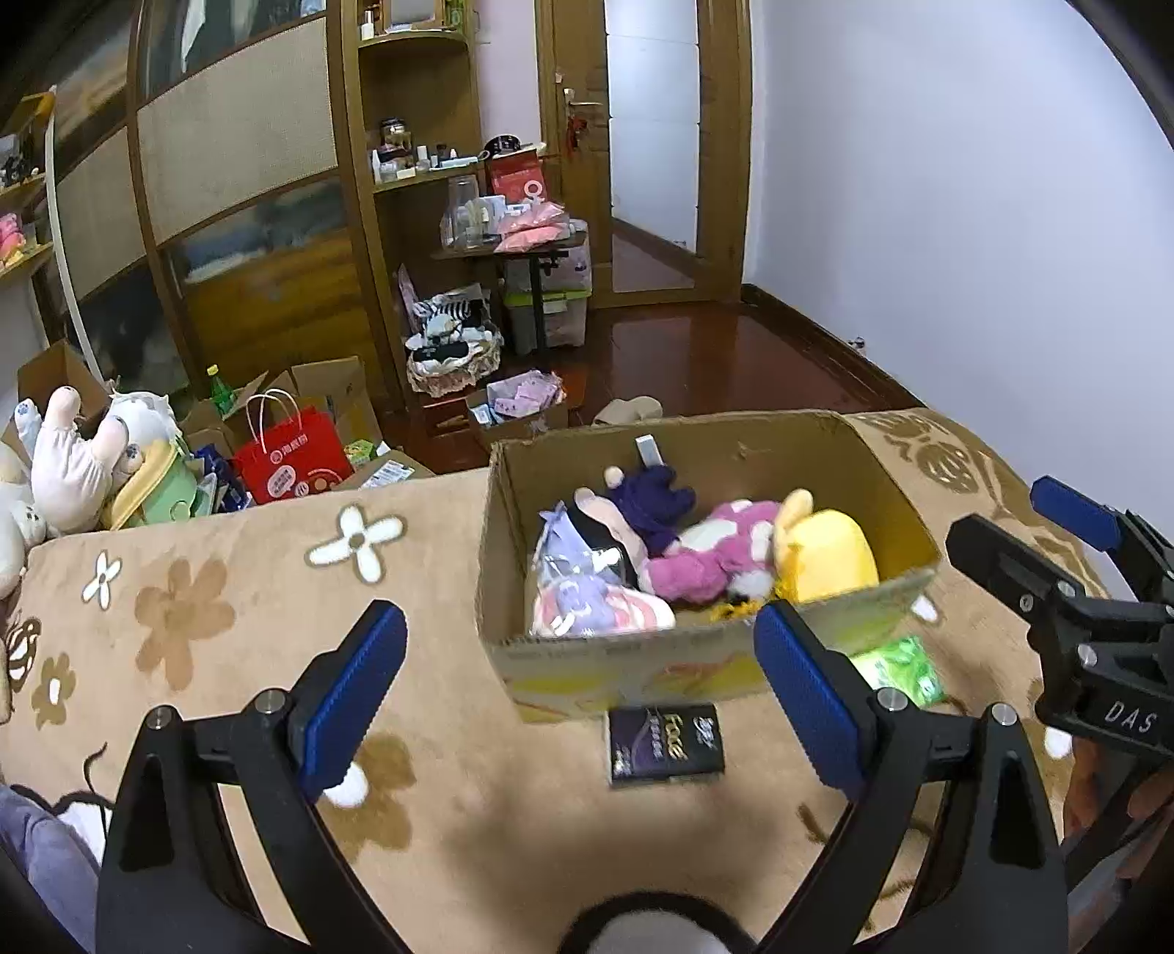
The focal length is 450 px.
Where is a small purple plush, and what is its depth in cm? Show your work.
Location: (646, 498)
Endpoints: (625, 518), (671, 484)
Size in pixels = sqrt((671 - 625)^2 + (518 - 484)^2) = 57 px
Physical size ≈ 3.9 cm
Depth = focal length * physical size / size in pixels = 450 * 3.9 / 57 = 30.8 cm
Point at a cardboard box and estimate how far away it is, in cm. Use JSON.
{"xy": [756, 455], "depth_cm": 30.2}
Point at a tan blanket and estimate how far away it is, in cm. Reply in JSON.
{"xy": [491, 829], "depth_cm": 19.6}
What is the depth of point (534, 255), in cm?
109.1
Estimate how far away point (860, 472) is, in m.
0.269
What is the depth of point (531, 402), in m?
1.139
